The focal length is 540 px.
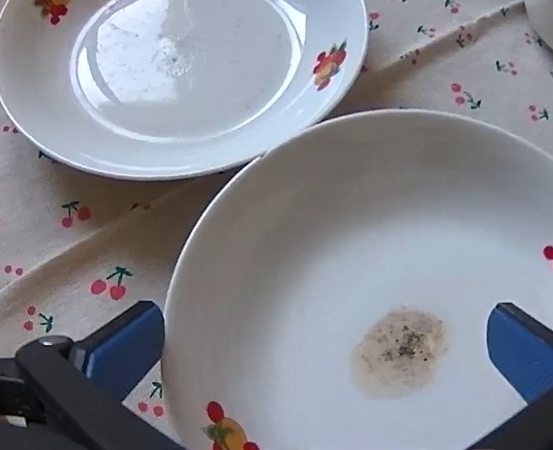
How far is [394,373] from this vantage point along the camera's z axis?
176 mm

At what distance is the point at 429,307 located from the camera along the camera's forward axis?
0.608 feet

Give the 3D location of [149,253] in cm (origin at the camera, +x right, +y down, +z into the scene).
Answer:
(-5.1, 1.2, 21.1)

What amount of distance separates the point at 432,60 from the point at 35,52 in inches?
7.96

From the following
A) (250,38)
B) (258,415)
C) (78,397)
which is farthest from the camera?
(250,38)

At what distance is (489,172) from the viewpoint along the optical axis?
0.194 metres

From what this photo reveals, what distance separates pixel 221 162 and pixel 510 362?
12.2 cm

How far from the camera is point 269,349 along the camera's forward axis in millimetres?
175

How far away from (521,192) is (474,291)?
0.043m

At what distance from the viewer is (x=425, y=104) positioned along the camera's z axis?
9.87 inches

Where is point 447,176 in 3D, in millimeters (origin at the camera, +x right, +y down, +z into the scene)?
(65, -18, 197)

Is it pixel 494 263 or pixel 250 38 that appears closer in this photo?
pixel 494 263

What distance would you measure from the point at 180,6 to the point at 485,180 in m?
0.183

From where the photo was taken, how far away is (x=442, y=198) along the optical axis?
199 mm

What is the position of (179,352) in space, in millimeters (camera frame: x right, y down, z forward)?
(-29, 38, 154)

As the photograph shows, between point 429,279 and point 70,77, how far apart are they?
189 millimetres

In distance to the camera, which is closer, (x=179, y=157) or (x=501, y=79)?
(x=179, y=157)

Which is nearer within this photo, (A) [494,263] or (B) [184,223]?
(A) [494,263]

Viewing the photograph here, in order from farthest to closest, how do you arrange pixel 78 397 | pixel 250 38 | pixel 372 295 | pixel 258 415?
pixel 250 38 → pixel 372 295 → pixel 258 415 → pixel 78 397

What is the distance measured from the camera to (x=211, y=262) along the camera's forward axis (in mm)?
168

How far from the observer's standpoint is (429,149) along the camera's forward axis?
0.194 meters

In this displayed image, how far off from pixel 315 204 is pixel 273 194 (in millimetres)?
17

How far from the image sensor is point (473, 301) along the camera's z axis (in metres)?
0.189
